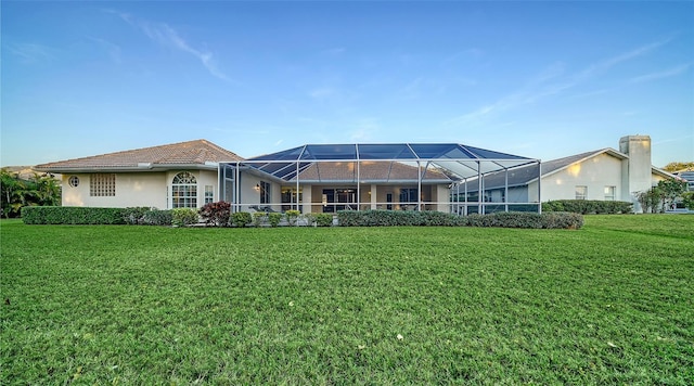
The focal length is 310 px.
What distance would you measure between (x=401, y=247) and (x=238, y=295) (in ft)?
13.5

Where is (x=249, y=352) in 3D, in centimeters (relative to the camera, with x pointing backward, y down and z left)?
(-288, 147, 89)

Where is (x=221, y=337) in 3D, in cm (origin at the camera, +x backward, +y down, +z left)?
(-316, 146, 126)

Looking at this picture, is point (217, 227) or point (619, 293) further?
point (217, 227)

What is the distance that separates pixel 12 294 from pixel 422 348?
221 inches

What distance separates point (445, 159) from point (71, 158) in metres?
19.1

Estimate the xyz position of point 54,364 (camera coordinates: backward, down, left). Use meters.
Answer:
(-2.69, 1.48, 2.51)

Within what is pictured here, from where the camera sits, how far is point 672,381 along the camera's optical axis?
2467 mm

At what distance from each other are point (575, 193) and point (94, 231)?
2690 cm

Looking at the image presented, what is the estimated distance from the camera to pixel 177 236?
31.1ft

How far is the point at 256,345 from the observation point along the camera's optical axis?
300 centimetres

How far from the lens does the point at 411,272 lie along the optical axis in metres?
5.28

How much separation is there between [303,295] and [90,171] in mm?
17044

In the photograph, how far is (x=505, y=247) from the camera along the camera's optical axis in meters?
7.36

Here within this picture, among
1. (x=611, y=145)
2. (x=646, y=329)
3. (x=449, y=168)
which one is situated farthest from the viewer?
(x=611, y=145)

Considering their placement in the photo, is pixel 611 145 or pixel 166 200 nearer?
pixel 166 200

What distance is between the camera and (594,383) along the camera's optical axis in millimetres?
2434

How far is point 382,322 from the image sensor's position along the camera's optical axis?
348 centimetres

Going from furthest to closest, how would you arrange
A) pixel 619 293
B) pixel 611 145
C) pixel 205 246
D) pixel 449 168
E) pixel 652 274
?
pixel 611 145
pixel 449 168
pixel 205 246
pixel 652 274
pixel 619 293

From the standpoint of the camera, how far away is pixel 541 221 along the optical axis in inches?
462

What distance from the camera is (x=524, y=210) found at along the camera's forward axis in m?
13.7

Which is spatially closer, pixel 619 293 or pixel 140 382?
pixel 140 382

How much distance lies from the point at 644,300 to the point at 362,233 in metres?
6.66
